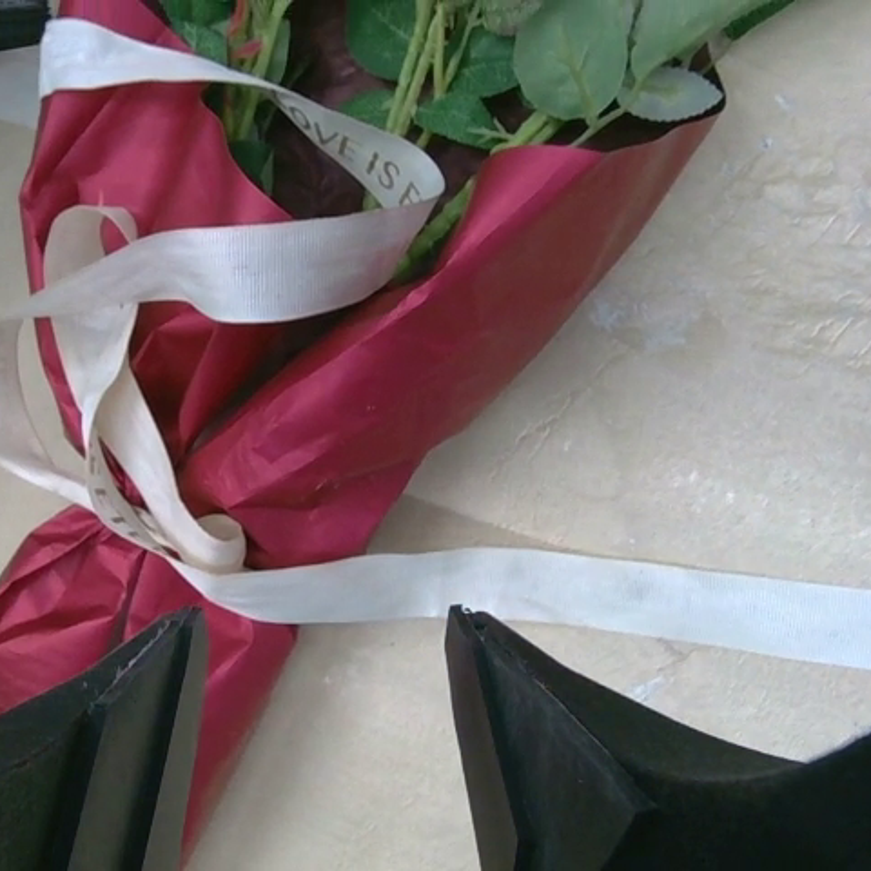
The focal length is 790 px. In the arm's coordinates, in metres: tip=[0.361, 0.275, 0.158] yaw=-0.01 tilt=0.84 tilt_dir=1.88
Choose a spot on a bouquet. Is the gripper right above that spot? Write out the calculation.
Bouquet: at (274, 403)
Spot straight below the gripper: (453, 569)
Gap right in the picture ≈ -0.039 m
Gap up in the picture ≈ 0.052 m
Picture right, in the arm's axes = (cos(yaw), sin(yaw)) = (cos(-0.01), sin(-0.01)) = (1.000, -0.010)
Picture up, in the arm's axes = (-sin(yaw), cos(yaw)) = (0.010, 1.000)
Move = gap right · picture right + gap up · picture up = -0.039 · (1.000, -0.010) + 0.052 · (0.010, 1.000) = (-0.038, 0.052) m
Goal = tip + move = (0.361, 0.275) + (-0.038, 0.052) = (0.323, 0.327) m
Length of the move = √((-0.038)² + 0.052²) = 0.064 m
Lined up (within 0.02 m)? 0.064 ≥ 0.02, so no
